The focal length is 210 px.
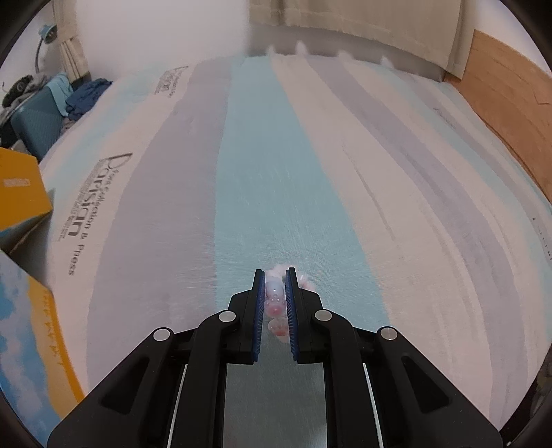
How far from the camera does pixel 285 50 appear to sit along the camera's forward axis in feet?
2.42

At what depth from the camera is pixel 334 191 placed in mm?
259

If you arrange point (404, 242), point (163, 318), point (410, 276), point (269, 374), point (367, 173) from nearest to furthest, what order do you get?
1. point (269, 374)
2. point (163, 318)
3. point (410, 276)
4. point (404, 242)
5. point (367, 173)

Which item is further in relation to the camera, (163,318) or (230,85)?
(230,85)

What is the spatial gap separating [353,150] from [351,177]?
0.08 m

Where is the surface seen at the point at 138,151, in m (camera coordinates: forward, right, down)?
(0.324, -0.255, -0.141)

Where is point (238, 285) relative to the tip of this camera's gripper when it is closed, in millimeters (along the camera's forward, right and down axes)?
(52, -32, 18)

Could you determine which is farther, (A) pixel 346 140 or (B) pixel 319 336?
(A) pixel 346 140

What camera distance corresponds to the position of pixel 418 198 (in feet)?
0.85

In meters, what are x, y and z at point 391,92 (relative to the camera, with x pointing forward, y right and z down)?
(0.567, 0.422, -0.485)

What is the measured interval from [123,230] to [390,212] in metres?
0.33

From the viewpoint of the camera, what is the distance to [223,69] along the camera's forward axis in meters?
0.60

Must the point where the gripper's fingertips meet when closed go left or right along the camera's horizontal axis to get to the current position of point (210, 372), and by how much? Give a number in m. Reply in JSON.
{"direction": "left", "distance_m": 0.018}

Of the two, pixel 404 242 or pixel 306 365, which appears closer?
pixel 306 365

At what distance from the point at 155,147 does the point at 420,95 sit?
38.78 inches

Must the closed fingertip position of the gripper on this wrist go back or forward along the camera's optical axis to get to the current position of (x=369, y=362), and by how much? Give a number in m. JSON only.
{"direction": "back", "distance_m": 0.068}

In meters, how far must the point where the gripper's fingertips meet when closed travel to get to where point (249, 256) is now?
0.07

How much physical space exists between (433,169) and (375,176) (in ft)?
0.53

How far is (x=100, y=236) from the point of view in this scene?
0.21 m

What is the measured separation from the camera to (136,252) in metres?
0.20

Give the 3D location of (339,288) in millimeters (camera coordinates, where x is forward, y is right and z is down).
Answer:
(181, 59, 56)

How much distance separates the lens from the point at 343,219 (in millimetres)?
230

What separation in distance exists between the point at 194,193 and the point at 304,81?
20.69 inches

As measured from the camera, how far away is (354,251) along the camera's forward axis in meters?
0.20

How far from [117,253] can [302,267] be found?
0.675ft

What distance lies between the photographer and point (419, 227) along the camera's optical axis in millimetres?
225

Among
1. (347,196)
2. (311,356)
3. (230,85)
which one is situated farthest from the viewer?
(230,85)
